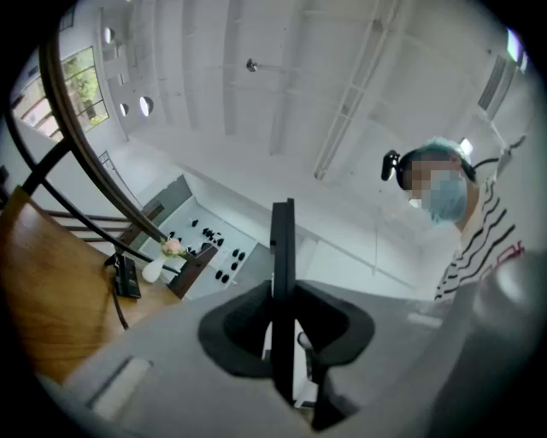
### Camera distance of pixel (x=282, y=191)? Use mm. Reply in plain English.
Pixel (x=282, y=191) is at a depth of 2571 mm.

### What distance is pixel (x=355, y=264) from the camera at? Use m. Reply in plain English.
The camera sees pixel (x=355, y=264) at a depth of 2.009 m.

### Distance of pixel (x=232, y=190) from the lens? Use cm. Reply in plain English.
The depth of pixel (x=232, y=190) is 236.5 cm.

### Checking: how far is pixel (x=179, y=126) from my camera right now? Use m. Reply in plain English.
The depth of pixel (x=179, y=126) is 3.286 m.

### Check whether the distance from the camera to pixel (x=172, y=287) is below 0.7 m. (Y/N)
N

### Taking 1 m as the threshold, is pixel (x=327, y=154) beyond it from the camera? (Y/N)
Y

